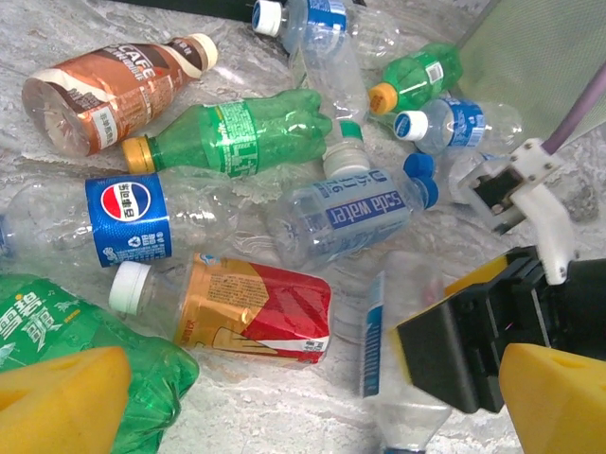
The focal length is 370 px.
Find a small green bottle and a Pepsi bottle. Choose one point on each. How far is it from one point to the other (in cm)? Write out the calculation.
Small green bottle: at (253, 134), depth ≈ 27.5 cm
Pepsi bottle: at (80, 224), depth ≈ 20.5 cm
Offset in the image plane ≈ 10.9 cm
Depth offset = 27.5 − 20.5 = 7.0 cm
Total distance = √(offset in the image plane² + depth offset²) = √(10.9² + 7.0²) = 13.0 cm
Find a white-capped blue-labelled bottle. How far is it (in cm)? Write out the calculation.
Position in the image: (449, 123)
Opposite edges: (458, 148), (459, 100)
Apparent size = √((459 − 458)² + (148 − 100)²) = 48 px
Real size ≈ 5.1 cm
Depth = focal length × real size / apparent size = 370 × 5.1 / 48 = 39.3 cm
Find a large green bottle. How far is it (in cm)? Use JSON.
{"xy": [47, 323], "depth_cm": 17.4}
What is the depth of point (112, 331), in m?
0.191
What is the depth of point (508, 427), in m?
0.315
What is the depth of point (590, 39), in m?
0.366
